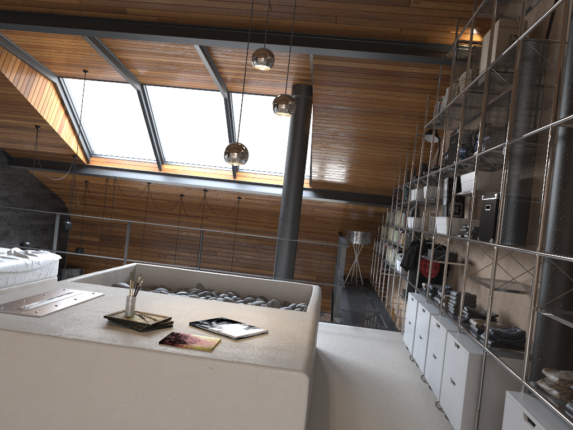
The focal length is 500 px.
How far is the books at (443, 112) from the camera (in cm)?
513.4
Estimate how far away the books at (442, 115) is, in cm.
517.8
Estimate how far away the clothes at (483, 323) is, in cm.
316.1
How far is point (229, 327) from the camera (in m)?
2.679
